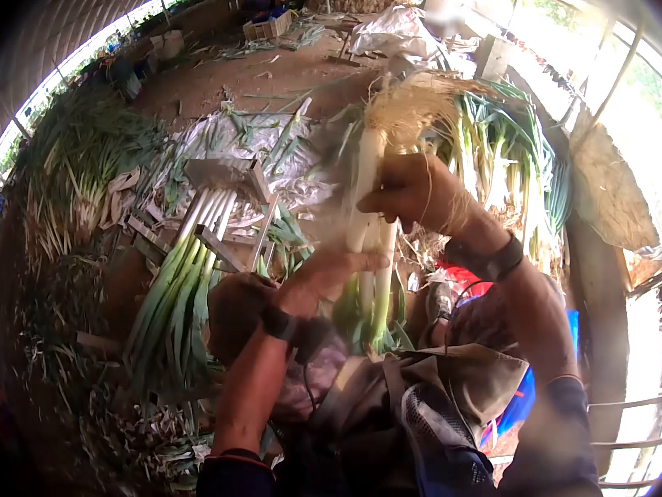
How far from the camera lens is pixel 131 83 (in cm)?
158.5

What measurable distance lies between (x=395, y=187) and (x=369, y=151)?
52 mm

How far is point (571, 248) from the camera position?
81.8cm

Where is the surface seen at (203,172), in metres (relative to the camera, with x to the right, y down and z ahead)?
(-0.443, -0.265, 0.780)

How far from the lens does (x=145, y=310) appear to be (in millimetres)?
582

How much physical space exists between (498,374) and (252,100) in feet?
6.155

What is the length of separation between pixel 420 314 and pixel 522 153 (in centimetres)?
72.5

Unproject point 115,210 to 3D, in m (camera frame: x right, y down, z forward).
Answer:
(-1.238, -0.222, 1.054)

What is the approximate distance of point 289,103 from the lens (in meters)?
1.427

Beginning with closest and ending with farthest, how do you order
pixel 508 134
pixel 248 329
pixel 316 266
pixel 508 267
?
pixel 508 267 → pixel 316 266 → pixel 248 329 → pixel 508 134

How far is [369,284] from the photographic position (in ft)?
1.295

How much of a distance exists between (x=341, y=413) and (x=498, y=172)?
84.9cm

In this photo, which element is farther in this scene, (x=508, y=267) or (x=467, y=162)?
(x=467, y=162)

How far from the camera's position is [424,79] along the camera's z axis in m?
0.206

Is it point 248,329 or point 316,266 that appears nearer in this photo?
point 316,266

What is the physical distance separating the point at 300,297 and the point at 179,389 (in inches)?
22.07

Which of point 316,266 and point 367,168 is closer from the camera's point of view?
point 367,168

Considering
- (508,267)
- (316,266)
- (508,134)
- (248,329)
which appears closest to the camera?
(508,267)

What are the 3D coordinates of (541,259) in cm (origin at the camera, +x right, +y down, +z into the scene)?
(79.9, 3.9, 72.0)

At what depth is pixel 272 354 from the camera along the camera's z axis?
0.310 metres

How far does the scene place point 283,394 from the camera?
39.5 centimetres

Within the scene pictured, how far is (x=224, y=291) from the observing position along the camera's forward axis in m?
0.393

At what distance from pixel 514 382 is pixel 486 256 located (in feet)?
1.105
